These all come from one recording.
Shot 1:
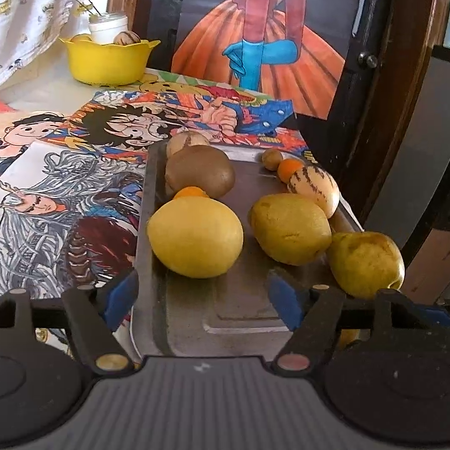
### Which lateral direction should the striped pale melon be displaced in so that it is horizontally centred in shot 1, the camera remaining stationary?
left

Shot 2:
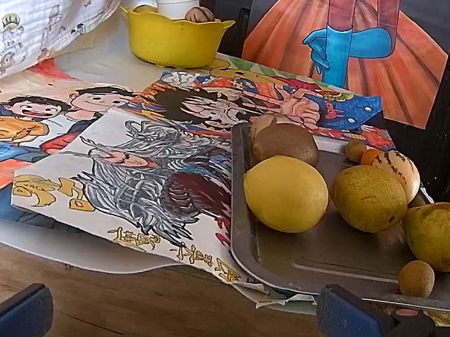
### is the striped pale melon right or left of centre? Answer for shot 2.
right

